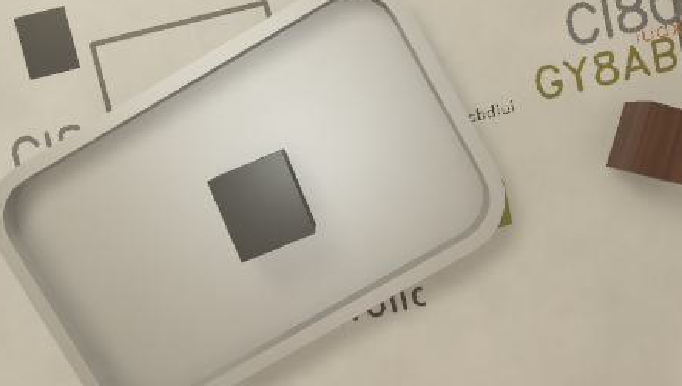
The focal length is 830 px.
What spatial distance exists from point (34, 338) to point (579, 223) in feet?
0.98

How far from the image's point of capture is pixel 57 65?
43.1cm

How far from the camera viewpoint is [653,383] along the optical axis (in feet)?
1.49

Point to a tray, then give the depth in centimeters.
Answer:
(164, 243), 43.8 centimeters

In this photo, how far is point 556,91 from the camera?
1.436ft

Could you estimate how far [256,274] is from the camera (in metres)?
0.44

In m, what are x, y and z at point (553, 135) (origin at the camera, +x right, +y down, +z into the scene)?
(0.110, -0.030, 0.440)

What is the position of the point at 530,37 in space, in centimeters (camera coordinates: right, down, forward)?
(9.7, -8.0, 43.5)

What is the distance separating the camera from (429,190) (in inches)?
17.25

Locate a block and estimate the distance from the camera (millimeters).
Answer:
(263, 206), 403 millimeters

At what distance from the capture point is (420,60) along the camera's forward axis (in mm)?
414

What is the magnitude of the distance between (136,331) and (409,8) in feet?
0.73

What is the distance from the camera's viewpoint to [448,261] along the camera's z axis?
0.42 meters

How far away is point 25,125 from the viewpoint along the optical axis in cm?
43.4
